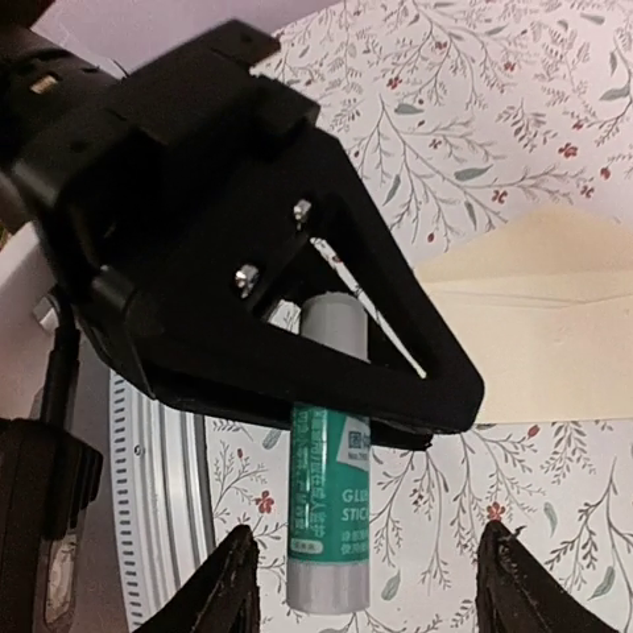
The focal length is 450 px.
Which vertical edge of the picture, left or right, is nearest to the envelope?
right
To slide the envelope away from the centre of the photo, which side of it should you push on, left or right?
left
